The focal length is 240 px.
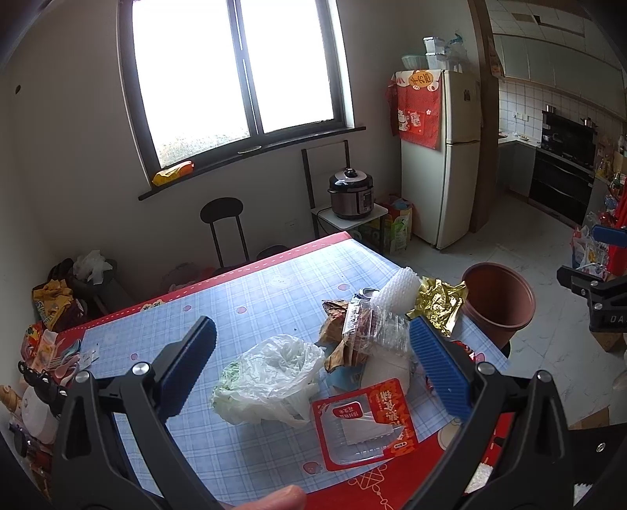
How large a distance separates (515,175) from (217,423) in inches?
147.24

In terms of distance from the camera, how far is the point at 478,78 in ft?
3.68

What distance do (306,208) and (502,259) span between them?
65.68 inches

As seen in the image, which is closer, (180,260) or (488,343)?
(488,343)

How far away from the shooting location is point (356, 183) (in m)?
1.35

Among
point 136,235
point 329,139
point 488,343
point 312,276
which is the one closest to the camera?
point 488,343

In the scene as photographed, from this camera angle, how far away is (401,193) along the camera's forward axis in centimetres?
206.2

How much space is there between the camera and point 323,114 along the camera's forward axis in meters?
1.61

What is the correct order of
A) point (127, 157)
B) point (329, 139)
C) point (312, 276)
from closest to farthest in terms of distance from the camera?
point (312, 276) < point (127, 157) < point (329, 139)

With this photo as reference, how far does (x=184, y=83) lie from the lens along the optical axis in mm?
1016

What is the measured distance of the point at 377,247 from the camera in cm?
180.4

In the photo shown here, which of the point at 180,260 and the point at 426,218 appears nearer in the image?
the point at 180,260

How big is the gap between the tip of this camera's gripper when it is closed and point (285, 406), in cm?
27.8

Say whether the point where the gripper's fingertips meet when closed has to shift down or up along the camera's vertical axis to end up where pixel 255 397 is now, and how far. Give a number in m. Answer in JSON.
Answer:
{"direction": "down", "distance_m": 0.182}

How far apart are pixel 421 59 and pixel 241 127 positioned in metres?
1.33

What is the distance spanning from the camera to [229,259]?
5.176ft

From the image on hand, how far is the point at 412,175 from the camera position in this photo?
1.72m

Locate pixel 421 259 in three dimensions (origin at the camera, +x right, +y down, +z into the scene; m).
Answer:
(0.838, 0.057, 1.747)

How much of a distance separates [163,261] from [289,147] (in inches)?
42.69

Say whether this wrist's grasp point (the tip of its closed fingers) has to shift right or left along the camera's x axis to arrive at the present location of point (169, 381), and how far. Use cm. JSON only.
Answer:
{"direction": "left", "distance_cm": 5.1}

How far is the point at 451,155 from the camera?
1319 millimetres

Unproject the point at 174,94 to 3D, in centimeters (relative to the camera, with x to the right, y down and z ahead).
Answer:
(-81.7, -92.0, 101.9)

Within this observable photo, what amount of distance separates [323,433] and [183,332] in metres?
0.45

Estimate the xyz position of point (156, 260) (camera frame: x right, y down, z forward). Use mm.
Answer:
(-977, 53, 1280)

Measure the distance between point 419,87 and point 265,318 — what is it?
5.468 feet

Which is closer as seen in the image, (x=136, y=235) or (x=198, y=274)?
(x=136, y=235)

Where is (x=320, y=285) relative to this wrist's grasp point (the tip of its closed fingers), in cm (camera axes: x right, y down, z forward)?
(1.8, 5.3, 50.8)
